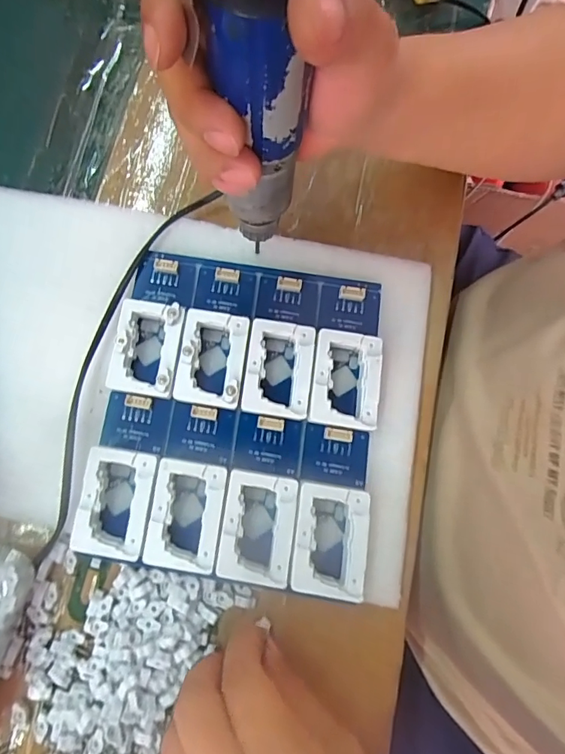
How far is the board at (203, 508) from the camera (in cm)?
27.4
